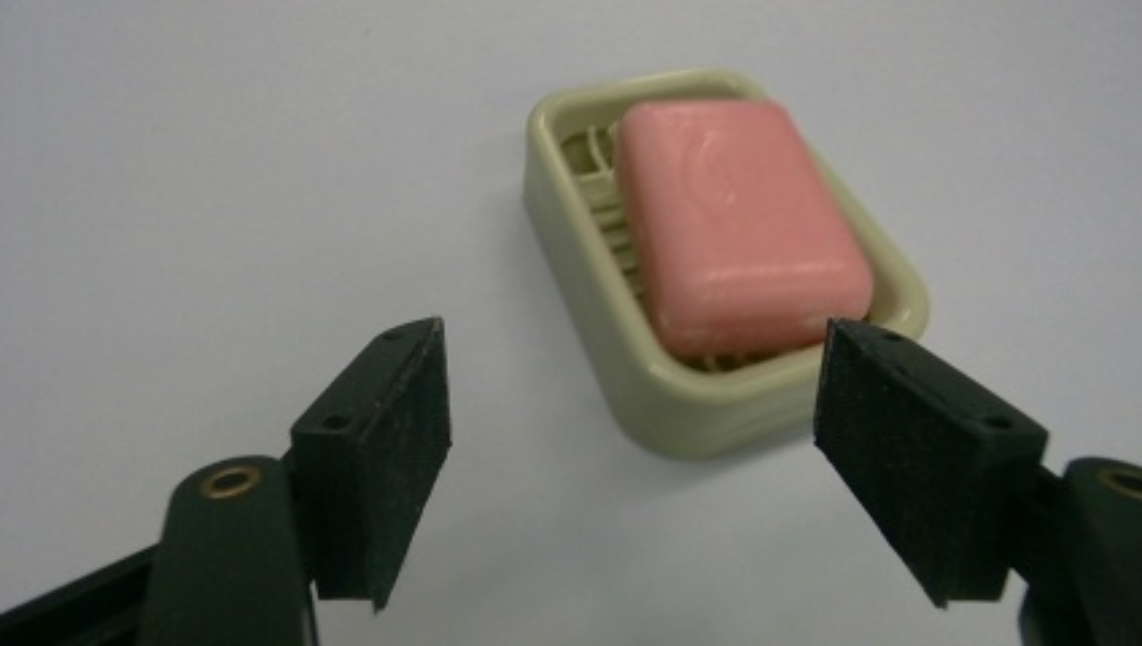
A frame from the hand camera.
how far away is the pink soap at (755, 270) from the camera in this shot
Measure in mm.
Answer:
Approximately 140 millimeters.
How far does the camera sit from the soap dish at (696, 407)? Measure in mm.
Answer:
About 140 millimeters from the camera.
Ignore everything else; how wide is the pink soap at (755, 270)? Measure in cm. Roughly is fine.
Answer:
I'd put it at 5 centimeters.
